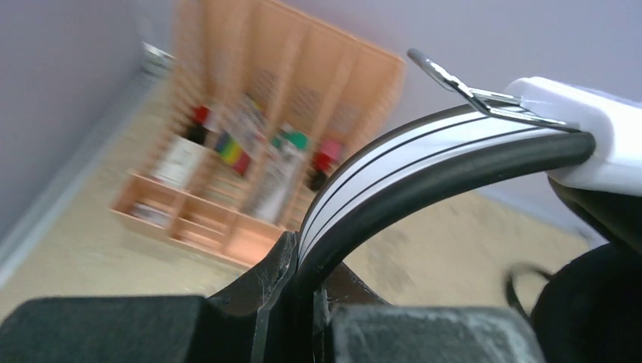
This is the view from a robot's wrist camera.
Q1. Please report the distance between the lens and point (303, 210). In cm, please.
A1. roughly 63.7 cm

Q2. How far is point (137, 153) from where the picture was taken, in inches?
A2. roughly 23.5 in

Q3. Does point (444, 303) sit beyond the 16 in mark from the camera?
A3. yes

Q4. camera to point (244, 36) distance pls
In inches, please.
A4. roughly 19.2 in

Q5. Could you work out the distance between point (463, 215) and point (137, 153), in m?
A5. roughly 0.702 m

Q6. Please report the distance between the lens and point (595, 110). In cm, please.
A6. roughly 6.4 cm

